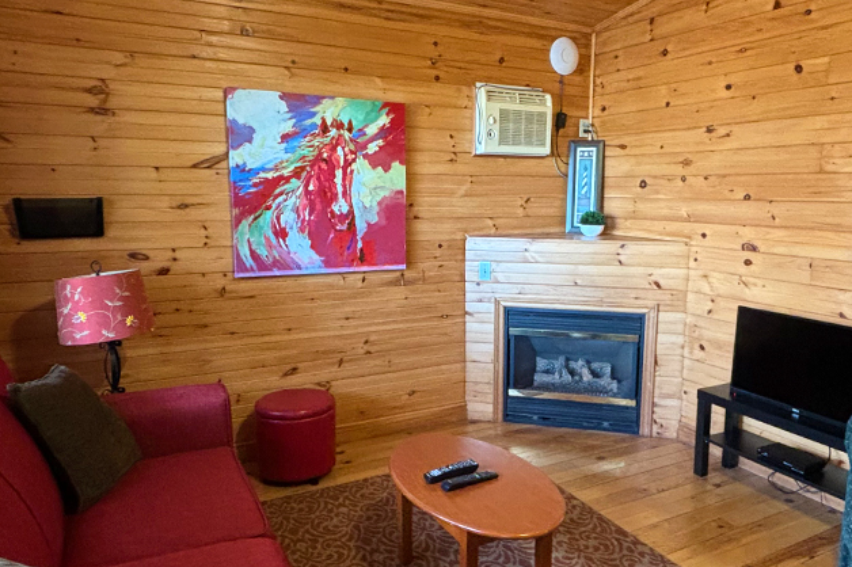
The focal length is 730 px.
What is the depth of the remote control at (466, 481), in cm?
253.3
